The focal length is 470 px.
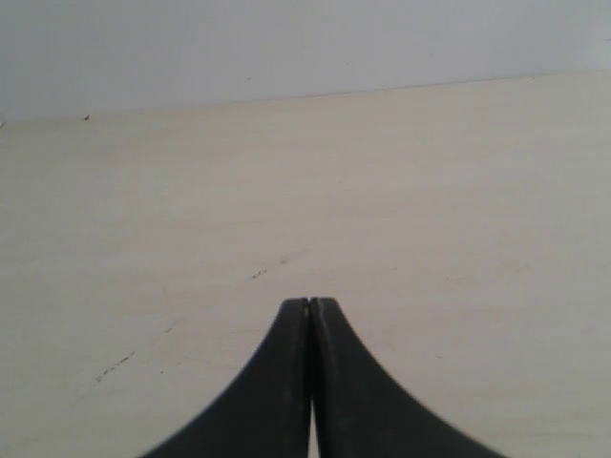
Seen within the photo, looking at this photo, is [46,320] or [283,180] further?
[283,180]

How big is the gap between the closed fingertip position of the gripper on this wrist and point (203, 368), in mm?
215

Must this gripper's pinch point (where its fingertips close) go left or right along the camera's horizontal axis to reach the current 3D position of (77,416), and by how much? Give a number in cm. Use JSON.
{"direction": "left", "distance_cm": 13.9}

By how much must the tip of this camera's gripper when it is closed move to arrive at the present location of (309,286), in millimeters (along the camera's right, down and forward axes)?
(3, 29, 244)

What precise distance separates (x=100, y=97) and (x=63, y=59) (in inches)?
2.45

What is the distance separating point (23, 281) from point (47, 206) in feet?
0.36

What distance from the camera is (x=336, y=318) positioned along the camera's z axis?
10.3cm

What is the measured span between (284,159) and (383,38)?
23.7 cm

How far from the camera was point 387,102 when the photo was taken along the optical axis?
2.075ft

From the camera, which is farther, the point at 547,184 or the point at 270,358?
the point at 547,184

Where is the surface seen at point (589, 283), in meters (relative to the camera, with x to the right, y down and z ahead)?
(0.209, 0.056, 0.347)

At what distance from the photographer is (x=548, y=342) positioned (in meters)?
0.31

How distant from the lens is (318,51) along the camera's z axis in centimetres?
62.9

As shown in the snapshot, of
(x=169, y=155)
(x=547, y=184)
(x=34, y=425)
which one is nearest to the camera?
(x=34, y=425)

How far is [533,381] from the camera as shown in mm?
287

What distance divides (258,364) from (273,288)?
0.926 ft

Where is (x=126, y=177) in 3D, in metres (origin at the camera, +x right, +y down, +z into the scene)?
(-0.193, -0.033, 0.513)

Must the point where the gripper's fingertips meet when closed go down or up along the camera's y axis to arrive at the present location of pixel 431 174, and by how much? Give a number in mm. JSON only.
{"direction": "up", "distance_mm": 66}

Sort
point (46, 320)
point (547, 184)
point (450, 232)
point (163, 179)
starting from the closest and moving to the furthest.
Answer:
1. point (46, 320)
2. point (450, 232)
3. point (547, 184)
4. point (163, 179)

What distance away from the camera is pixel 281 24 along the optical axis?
1.987ft

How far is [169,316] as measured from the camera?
349 mm

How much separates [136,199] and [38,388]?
0.21m

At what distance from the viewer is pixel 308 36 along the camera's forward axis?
2.025 feet

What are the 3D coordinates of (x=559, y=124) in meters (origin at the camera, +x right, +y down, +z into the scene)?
(0.296, -0.097, 0.549)

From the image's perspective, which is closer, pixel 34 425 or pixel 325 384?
pixel 325 384

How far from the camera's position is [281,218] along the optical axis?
437mm

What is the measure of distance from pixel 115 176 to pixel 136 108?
175 mm
